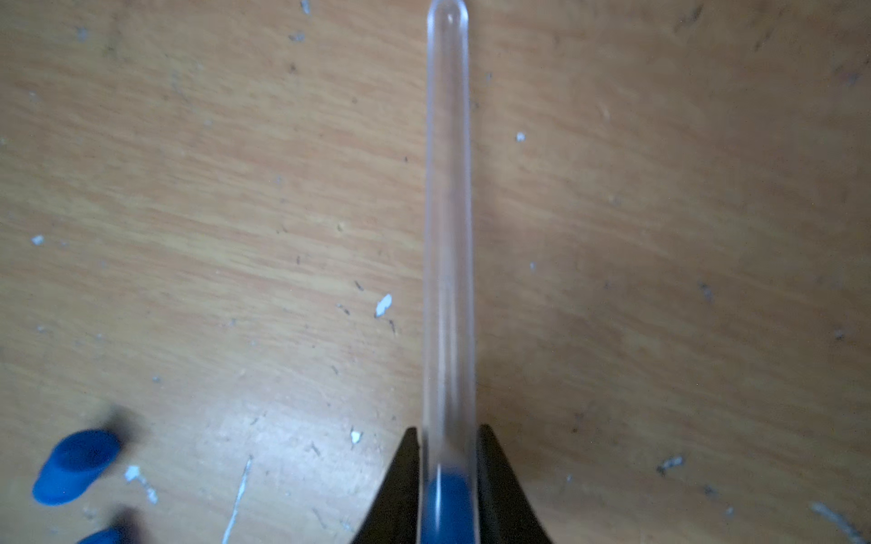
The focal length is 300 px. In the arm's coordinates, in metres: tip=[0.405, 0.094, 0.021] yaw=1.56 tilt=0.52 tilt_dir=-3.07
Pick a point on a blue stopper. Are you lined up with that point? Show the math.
Blue stopper: pixel (86, 452)
Where the gripper would land: (442, 443)
Gap right in the image ≈ -0.123 m
Gap up in the image ≈ -0.007 m
Image right, in the arm's axes = (cos(yaw), sin(yaw)) = (cos(1.56), sin(1.56)) = (0.011, 1.000)
Image up, in the arm's axes = (-sin(yaw), cos(yaw)) = (-1.000, 0.011)
Move = gap right × image right + gap up × image up = -0.123 × (0.011, 1.000) + (-0.007) × (-1.000, 0.011) = (0.006, -0.123) m
Goal = tip + move = (0.405, 0.094) + (0.006, -0.123) = (0.411, -0.029) m
Distance to move = √(0.006² + (-0.123)²) = 0.123 m
Lined up (within 0.02 m)? 0.123 ≥ 0.02, so no
